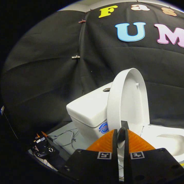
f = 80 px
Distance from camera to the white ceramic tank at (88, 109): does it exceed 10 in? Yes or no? No
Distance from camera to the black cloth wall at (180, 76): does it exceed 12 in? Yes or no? Yes
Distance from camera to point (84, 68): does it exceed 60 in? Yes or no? No
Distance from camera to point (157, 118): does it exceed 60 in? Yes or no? No
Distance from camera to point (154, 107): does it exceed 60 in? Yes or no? No
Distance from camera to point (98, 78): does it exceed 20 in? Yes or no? Yes
